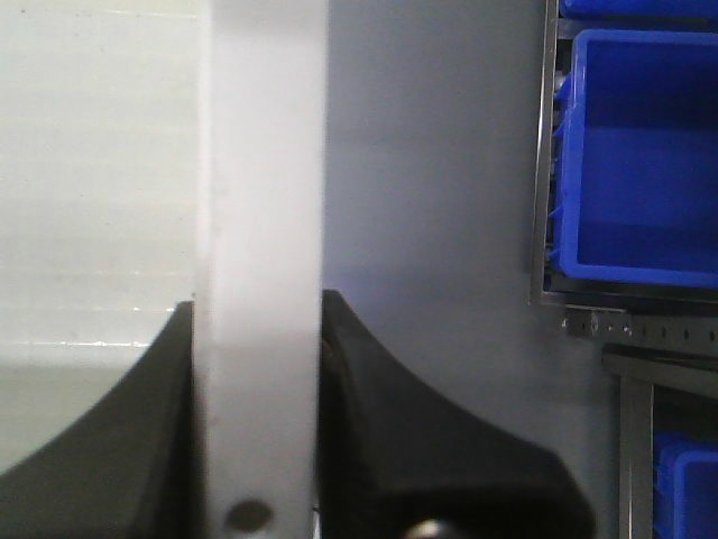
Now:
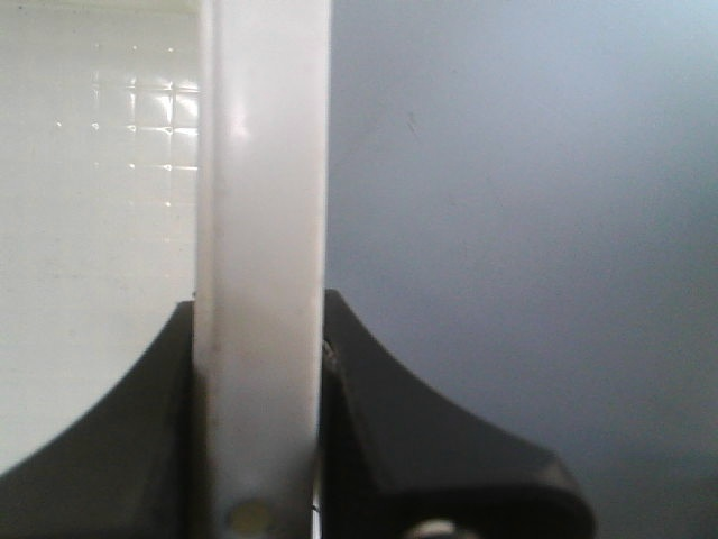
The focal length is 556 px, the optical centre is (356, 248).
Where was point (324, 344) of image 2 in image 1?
[324, 343]
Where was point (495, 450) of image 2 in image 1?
on the gripper
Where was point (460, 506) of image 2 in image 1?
on the gripper
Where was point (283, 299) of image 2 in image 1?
[282, 299]
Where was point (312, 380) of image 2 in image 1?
[311, 380]
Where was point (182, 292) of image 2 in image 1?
[182, 293]
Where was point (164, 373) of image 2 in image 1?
on the gripper
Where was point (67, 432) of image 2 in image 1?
on the gripper
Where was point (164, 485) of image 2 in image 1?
on the gripper
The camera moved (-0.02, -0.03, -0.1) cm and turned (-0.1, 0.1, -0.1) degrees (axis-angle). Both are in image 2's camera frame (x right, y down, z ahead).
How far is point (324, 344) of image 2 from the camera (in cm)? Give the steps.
Match in image 1: (324, 343)
Lens distortion: small
Corrected for the turn = (324, 343) rotated by (0.1, -0.1, 0.1) degrees = (323, 342)
Disparity in y = 342 - 344 = -2 px, too small to triangulate
Depth ≈ 9.9 cm
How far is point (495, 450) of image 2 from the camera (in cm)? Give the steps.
Match in image 1: it moves with the camera, so can't triangulate
Depth ≈ 6.3 cm
